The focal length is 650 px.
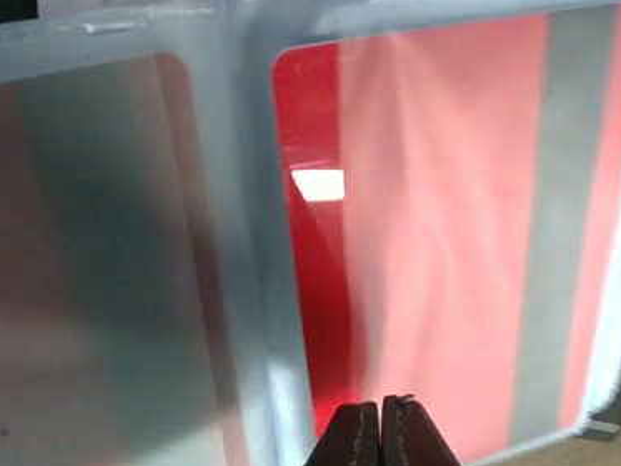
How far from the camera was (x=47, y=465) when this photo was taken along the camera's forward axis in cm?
9.1

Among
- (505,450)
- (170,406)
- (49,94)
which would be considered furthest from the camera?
(505,450)

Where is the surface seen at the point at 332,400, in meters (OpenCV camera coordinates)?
(0.004, 0.027, 0.108)

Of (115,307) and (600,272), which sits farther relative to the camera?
(600,272)

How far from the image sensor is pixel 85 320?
0.085 m

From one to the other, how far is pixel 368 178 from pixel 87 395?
0.154 ft

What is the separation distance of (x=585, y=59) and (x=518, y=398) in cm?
6.7

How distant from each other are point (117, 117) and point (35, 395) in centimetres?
3.7

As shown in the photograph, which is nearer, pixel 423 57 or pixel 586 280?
pixel 423 57

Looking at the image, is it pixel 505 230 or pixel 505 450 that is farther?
pixel 505 450

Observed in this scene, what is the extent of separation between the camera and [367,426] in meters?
0.083

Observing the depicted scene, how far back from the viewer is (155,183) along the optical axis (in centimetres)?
8.1

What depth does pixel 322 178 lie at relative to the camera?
0.088 m

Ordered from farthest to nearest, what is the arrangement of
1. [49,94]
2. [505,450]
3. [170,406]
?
1. [505,450]
2. [170,406]
3. [49,94]

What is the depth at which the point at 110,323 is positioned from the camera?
0.086 m

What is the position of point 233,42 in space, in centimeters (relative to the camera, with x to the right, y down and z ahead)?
(-0.9, -2.2, 7.5)

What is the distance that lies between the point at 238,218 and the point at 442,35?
0.036m

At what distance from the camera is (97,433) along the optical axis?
9.2 centimetres

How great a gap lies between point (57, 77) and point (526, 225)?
0.232ft

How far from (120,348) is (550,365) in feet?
0.254

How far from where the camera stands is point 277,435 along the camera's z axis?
0.107 m

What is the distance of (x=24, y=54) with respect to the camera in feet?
0.226

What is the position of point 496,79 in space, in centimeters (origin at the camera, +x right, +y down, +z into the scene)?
(2.6, -2.1, 8.7)
